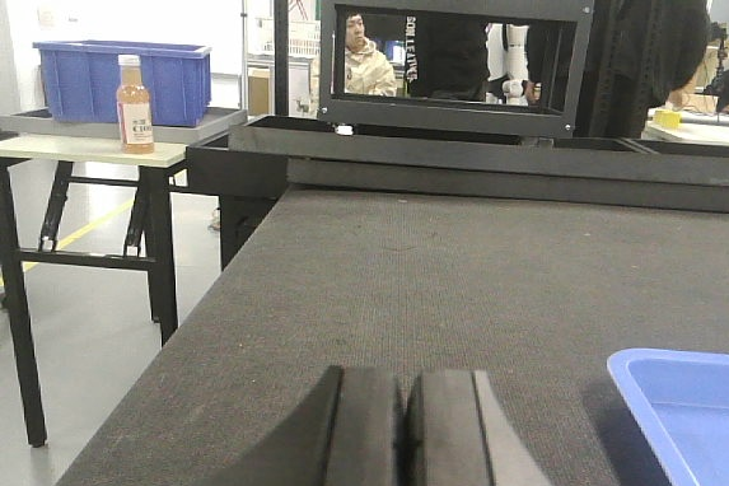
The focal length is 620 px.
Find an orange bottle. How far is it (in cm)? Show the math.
Location: (134, 104)
Edge pixels: (129, 55), (138, 152)
Apparent span = sqrt((138 - 129)**2 + (152 - 55)**2) = 97 px
Real span ~ 19.1 cm
Depth = focal length * real span / apparent span = 620 * 19.1 / 97 = 122.1 cm
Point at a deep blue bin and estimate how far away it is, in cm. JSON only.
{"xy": [84, 84], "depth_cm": 131.4}
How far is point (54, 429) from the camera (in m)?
1.637
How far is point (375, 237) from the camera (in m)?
0.748
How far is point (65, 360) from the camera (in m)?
1.985
